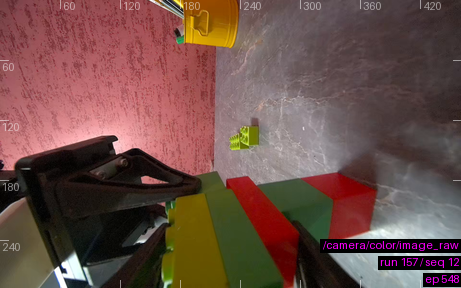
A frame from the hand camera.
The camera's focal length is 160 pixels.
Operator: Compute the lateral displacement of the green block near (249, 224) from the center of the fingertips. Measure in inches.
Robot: right: 0.4 in
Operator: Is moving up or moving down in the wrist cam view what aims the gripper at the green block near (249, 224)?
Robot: up
